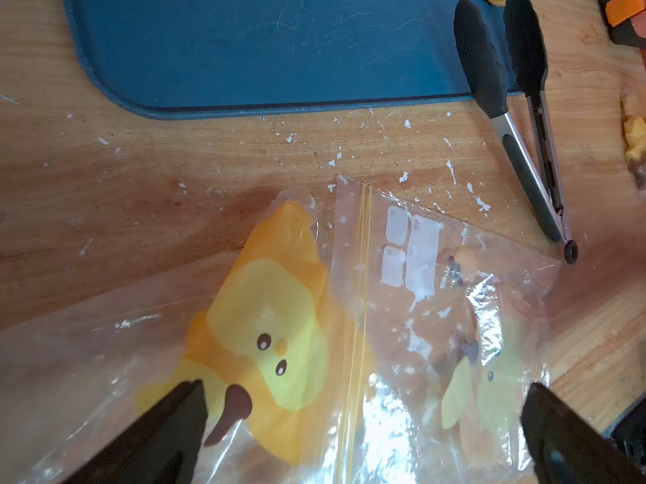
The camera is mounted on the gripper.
Q1. Could you tell me how far to the left or right the blue tray located at [205, 33] is from the fingers? Answer in mm.
A1. 97 mm left, approximately.

Q2. Vertically, in the gripper's view, how far is the blue tray located at [205, 33] from the jaws' center line? Answer in mm.
A2. I'd say 97 mm up.

Q3. What's the range from the camera to the blue tray located at [205, 33]? Answer in mm.
A3. The depth is 190 mm.

